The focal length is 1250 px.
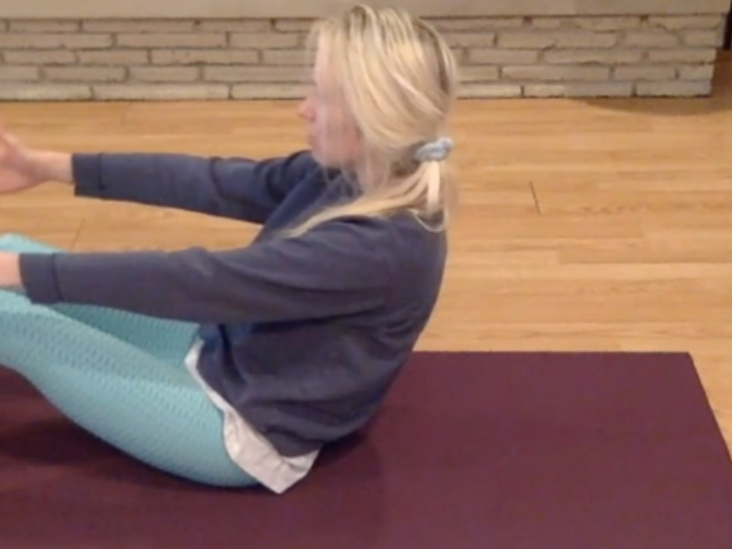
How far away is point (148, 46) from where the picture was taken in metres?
3.03

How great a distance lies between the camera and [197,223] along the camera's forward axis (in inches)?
97.2

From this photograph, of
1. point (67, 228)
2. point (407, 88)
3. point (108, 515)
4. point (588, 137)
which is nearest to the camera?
point (407, 88)

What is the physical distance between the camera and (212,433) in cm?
158

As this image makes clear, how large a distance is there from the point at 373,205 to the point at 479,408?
552 mm

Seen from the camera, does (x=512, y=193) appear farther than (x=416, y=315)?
Yes

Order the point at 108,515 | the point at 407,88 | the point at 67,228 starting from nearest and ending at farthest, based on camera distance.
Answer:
the point at 407,88 < the point at 108,515 < the point at 67,228

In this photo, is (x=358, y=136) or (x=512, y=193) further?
(x=512, y=193)

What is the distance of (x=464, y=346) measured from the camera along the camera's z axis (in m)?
2.05

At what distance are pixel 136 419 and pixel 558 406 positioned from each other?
0.65 meters

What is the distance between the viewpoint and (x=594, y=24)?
118 inches

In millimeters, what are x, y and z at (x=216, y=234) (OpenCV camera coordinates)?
(-288, -76, 2424)

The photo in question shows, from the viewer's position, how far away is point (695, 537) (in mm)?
1625

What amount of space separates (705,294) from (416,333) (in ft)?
2.74

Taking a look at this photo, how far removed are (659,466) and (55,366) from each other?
0.84 meters

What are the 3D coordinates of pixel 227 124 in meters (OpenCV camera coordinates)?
(-0.33, -0.35, 2.94)

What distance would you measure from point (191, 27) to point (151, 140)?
1.08ft

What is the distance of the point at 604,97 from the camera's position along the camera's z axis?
10.1ft

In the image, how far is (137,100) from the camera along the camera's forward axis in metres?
3.09

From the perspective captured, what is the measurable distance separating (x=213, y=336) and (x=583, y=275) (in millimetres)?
863

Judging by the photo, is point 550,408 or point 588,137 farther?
point 588,137

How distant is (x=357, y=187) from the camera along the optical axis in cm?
149

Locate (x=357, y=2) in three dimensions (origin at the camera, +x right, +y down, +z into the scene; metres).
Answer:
(-0.02, -0.64, 2.96)
